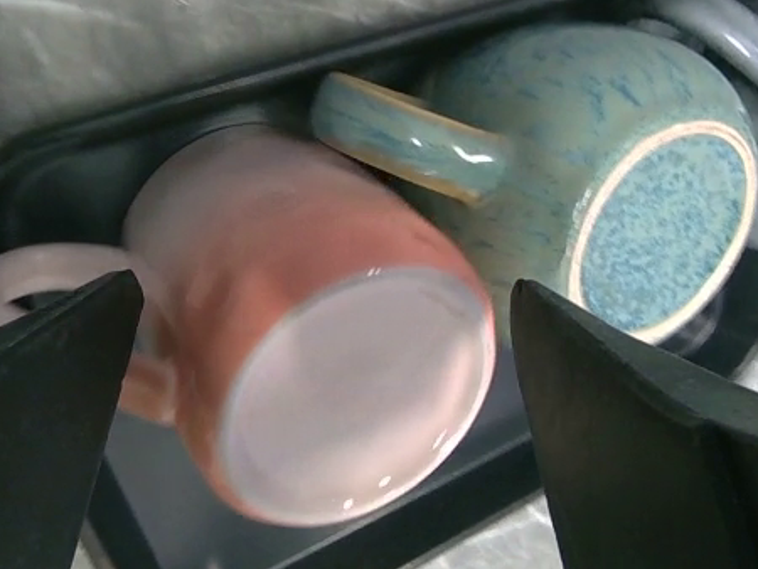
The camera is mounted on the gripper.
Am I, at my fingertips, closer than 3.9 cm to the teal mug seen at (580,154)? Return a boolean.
false
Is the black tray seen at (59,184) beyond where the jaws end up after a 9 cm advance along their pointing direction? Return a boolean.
false
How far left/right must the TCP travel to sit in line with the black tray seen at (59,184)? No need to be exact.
0.08 m left
